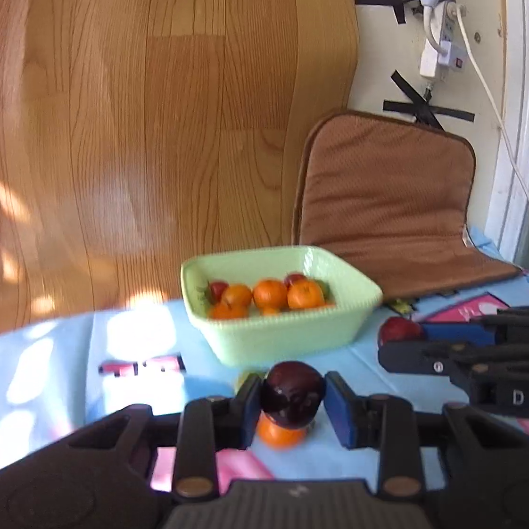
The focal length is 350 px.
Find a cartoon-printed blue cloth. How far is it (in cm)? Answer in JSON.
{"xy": [39, 383], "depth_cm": 24.4}
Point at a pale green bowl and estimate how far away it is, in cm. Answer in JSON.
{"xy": [256, 341], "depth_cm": 27.6}
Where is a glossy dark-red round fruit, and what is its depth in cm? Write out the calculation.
Location: (293, 389)
Edge pixels: (277, 424), (305, 364)
Size in the image = sqrt((305 - 277)^2 + (424 - 364)^2) = 66 px
Actual size ≈ 2.9 cm
Depth = focal length * actual size / size in the image = 350 * 2.9 / 66 = 15.4 cm
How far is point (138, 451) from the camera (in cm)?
7.3
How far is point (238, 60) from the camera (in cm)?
33.1
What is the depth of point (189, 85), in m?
0.326
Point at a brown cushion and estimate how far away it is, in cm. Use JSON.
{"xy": [384, 187], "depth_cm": 50.5}
